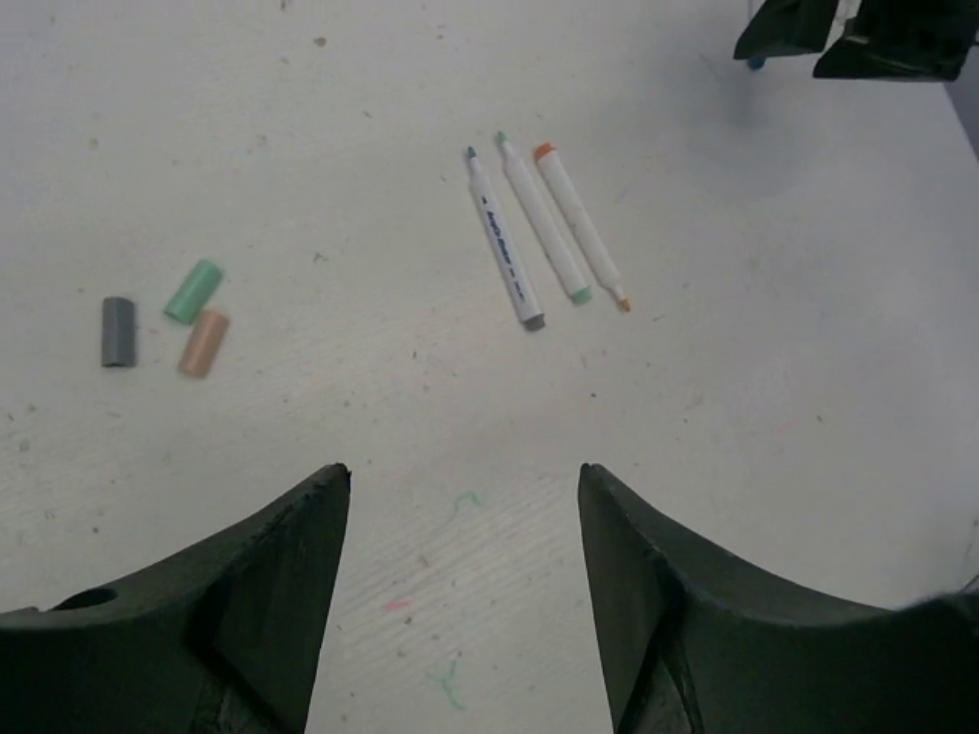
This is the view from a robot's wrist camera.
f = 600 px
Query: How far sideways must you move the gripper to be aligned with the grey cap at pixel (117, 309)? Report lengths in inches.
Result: Approximately 6.3 inches to the left.
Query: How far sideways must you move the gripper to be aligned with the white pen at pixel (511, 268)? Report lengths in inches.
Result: Approximately 0.6 inches to the right.
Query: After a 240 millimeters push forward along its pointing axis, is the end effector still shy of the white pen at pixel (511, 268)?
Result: No
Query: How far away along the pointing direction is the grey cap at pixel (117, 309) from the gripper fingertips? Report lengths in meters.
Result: 0.115 meters.
